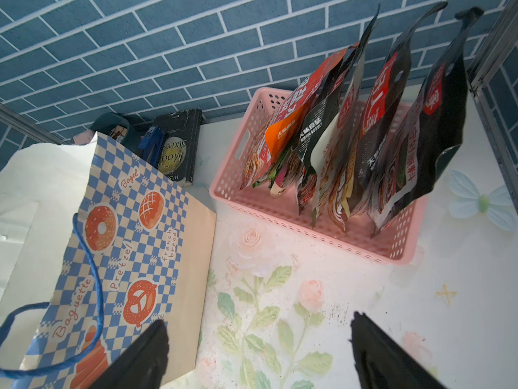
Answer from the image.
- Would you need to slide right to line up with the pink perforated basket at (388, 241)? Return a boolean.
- True
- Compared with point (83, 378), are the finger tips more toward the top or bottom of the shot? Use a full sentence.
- The finger tips are nearer the top of the shot than point (83, 378).
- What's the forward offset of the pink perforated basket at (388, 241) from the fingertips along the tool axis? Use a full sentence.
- The fingertips would draw even with the pink perforated basket at (388, 241) after a forward move of 25.0 centimetres.
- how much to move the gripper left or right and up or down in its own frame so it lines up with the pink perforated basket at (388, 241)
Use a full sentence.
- Aligning the claw with the pink perforated basket at (388, 241) in gripper coordinates takes 23.0 centimetres to the right and 13.8 centimetres down.
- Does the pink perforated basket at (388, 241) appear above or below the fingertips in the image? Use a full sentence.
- The pink perforated basket at (388, 241) appears above the fingertips in the image.
